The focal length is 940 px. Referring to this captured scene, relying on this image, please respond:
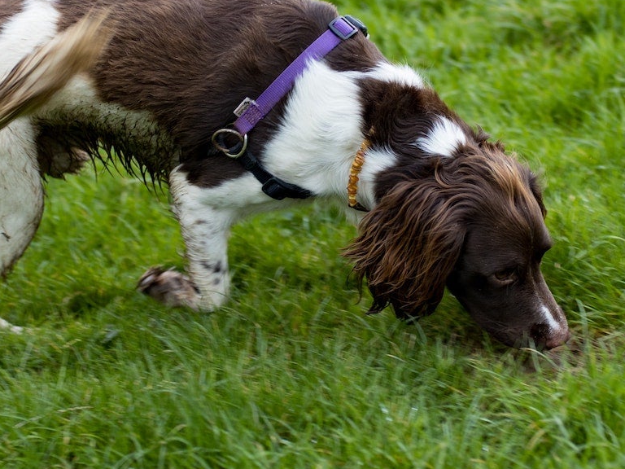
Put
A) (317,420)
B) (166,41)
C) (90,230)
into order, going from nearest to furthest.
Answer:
(317,420), (166,41), (90,230)

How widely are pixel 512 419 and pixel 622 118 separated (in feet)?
5.13

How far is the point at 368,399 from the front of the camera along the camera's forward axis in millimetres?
2381

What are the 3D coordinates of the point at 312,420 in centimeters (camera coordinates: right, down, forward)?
(0, 45, 236)

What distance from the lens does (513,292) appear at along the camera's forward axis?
2.63 metres

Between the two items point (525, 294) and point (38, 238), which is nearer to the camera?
point (525, 294)

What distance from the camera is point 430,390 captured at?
2.49m

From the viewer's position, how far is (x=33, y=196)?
298 cm

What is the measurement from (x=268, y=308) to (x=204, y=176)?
453 mm

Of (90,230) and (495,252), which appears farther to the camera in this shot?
(90,230)

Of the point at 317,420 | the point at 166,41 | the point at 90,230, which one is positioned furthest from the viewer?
the point at 90,230

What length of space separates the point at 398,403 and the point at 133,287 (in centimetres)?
121

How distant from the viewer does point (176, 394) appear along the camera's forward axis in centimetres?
247

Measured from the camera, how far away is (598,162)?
3.28 meters

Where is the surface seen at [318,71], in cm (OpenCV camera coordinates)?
(2, -50, 285)

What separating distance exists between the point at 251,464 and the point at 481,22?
262cm

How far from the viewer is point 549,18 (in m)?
4.06

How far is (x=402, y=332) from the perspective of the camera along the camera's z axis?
9.11ft

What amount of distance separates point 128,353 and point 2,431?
1.39 feet

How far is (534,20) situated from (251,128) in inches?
72.5

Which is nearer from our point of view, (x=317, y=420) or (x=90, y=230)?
(x=317, y=420)

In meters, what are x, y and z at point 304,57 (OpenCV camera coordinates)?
(-0.02, -0.54, 2.86)

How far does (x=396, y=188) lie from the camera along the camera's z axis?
268 centimetres
